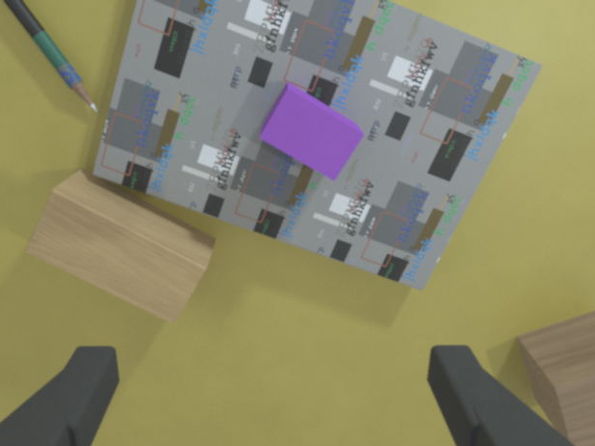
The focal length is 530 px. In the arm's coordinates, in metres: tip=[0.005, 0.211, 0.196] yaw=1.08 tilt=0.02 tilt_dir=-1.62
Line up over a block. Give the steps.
Block: at (311, 131)
Where the gripper would land: (279, 167)
Offset right in the image ≈ 0.017 m
Offset up in the image ≈ 0.028 m
Image right, in the arm's axes = (cos(yaw), sin(yaw)) = (cos(1.08), sin(1.08)) = (0.471, 0.882)
Image up, in the arm's axes = (-sin(yaw), cos(yaw)) = (-0.882, 0.471)
Move = offset right × image right + offset up × image up = 0.017 × (0.471, 0.882) + 0.028 × (-0.882, 0.471) = (-0.017, 0.028) m
Goal = tip + move = (0.005, 0.211) + (-0.017, 0.028) = (-0.012, 0.239) m
Length of the move = √((-0.017)² + 0.028²) = 0.033 m
Lined up already (within 0.02 m)? 0.033 ≥ 0.02, so no
